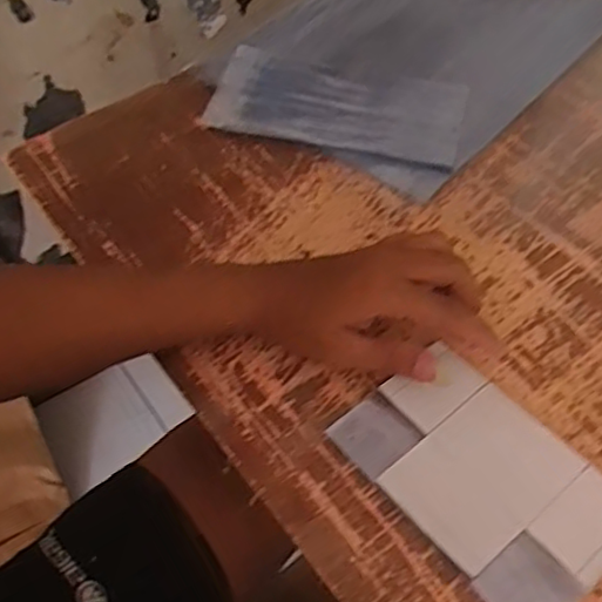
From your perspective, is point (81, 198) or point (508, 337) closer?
point (508, 337)

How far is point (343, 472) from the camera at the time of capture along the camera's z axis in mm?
446

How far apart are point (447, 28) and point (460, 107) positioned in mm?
154

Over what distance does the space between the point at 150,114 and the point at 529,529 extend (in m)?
0.473

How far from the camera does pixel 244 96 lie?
0.640 metres

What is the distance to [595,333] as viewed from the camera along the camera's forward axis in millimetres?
504

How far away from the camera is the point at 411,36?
735mm

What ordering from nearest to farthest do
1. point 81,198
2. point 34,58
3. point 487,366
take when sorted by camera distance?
1. point 487,366
2. point 81,198
3. point 34,58

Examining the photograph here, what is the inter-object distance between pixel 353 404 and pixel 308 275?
0.092 metres

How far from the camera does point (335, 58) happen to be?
0.694 m

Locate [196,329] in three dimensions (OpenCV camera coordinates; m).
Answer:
(-0.070, 0.019, 0.475)

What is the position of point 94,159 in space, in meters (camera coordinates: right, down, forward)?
(-0.184, -0.127, 0.639)

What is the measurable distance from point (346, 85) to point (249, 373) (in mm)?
315

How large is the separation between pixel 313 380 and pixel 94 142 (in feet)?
1.063

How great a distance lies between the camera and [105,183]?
619 millimetres

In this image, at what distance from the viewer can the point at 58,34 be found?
3.322 ft

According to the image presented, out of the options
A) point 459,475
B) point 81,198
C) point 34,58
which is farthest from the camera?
point 34,58

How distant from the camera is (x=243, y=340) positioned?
1.677 feet

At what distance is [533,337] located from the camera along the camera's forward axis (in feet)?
1.650

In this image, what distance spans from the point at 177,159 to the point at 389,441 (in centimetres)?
32.2

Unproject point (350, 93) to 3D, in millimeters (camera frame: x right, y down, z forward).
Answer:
(46, -192, 658)

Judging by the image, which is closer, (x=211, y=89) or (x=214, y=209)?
(x=214, y=209)

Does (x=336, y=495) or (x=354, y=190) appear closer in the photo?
(x=336, y=495)
